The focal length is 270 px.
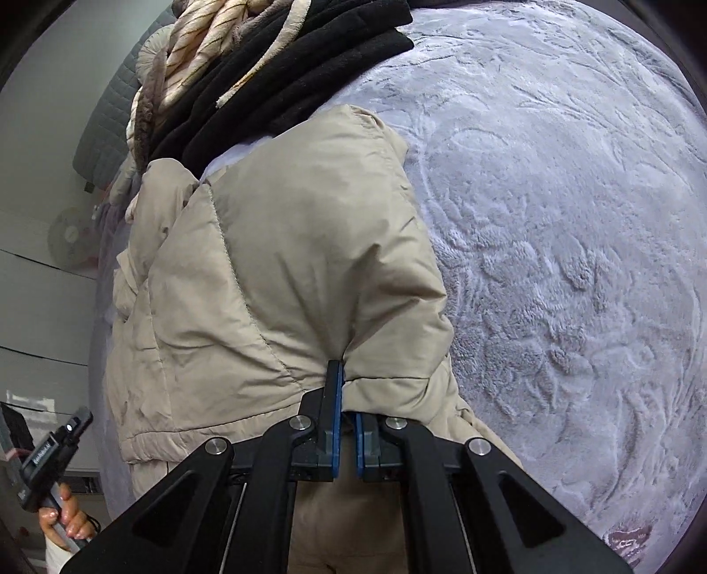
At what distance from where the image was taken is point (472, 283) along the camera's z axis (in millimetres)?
110

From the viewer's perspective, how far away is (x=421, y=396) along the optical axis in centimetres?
8.4

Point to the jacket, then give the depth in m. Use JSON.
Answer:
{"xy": [287, 264], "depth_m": 0.122}

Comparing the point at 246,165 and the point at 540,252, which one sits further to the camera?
the point at 246,165

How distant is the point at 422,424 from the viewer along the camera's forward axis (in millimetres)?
79

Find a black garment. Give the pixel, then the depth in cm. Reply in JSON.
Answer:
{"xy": [283, 88], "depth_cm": 19.9}

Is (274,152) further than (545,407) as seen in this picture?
Yes

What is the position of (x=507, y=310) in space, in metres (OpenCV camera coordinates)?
(0.066, 0.003, 0.099)

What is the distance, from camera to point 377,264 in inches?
3.84

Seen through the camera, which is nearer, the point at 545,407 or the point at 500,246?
the point at 545,407

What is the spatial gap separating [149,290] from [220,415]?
13.9cm

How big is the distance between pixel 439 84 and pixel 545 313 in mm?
160

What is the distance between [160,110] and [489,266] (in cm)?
40.2

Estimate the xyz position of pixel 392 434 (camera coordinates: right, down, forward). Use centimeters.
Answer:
(1.3, 3.9, 7.6)

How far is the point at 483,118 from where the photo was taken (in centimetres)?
11.3

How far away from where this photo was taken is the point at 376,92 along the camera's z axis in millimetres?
167

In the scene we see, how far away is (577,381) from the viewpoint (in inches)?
3.03

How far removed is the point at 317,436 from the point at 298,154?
0.129 metres

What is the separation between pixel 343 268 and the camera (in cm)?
10.6
